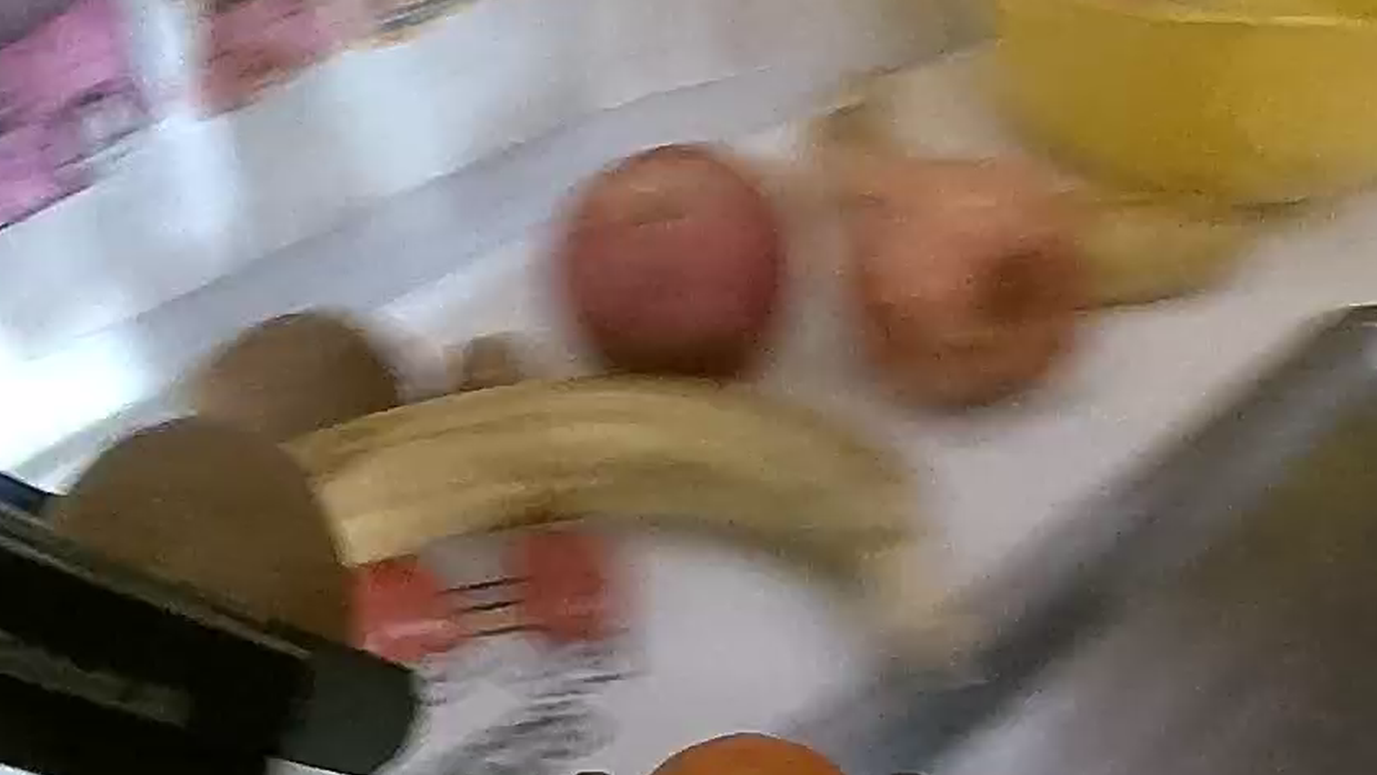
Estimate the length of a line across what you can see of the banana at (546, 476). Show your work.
True span ≈ 13.2 cm
Edge pixels: (304, 436), (921, 538)
Span in pixels = √((921 − 304)² + (538 − 436)²) = 625 px
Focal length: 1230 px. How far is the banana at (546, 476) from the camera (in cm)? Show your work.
Depth = focal length × true span ÷ span in pixels = 1230 × 13.2 ÷ 625 = 26.0 cm
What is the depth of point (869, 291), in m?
0.295
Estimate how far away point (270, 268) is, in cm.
33.8
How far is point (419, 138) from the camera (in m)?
0.353
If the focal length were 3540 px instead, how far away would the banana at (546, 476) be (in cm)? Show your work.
Depth = focal length × true span ÷ span in pixels = 3540 × 13.2 ÷ 625 = 74.8 cm
